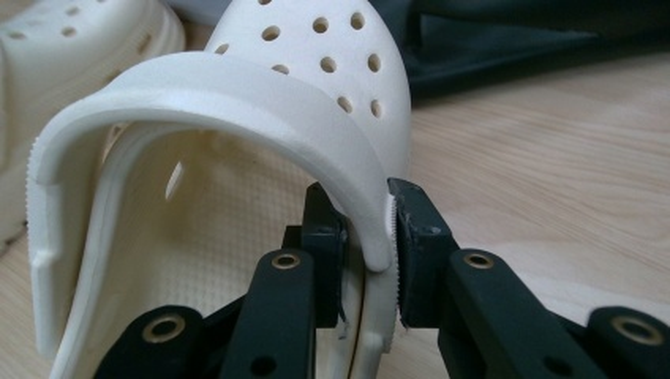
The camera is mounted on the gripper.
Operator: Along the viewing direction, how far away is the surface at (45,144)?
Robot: Its depth is about 7.2 cm.
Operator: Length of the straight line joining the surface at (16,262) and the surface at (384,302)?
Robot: They're about 27.0 cm apart.
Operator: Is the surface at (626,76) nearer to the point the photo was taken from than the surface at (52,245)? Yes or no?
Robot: no
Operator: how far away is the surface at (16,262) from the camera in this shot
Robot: Estimated at 22.9 cm.
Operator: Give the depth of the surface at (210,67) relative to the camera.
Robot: Estimated at 7.3 cm.
